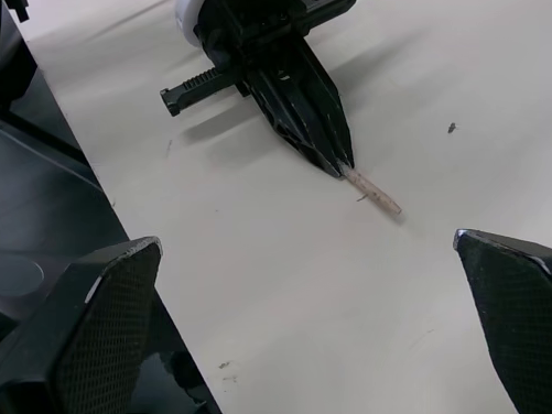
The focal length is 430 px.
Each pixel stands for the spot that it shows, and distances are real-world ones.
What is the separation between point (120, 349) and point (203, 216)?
145 millimetres

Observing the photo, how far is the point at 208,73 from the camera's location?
0.770ft

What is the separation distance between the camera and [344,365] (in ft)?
0.536

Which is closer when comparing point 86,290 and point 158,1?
point 86,290

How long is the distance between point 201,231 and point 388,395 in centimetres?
11.3

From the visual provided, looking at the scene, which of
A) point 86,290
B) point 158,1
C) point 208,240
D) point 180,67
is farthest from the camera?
point 158,1

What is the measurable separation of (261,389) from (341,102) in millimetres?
142

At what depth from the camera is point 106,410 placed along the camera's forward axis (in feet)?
0.227

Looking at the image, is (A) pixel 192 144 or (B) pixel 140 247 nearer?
(B) pixel 140 247

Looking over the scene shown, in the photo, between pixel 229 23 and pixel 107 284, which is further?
pixel 229 23

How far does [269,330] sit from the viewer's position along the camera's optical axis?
0.177 meters

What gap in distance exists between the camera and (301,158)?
228mm

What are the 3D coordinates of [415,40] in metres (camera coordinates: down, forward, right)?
(-0.104, 0.270, 0.087)

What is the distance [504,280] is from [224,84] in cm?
18.8

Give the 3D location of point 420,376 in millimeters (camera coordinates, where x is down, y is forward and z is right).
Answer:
(61, 153, 52)

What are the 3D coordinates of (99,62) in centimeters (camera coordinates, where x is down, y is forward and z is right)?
(-11.0, 32.5, -13.4)

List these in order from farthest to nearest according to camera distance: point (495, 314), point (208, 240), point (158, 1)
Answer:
point (158, 1)
point (208, 240)
point (495, 314)

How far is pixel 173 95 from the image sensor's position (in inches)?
9.11

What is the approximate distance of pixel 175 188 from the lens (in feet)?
0.768

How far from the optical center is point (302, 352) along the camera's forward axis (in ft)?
0.556

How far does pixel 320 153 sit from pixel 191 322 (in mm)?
100

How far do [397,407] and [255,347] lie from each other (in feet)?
0.192

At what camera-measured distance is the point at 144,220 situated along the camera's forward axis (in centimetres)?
22.6
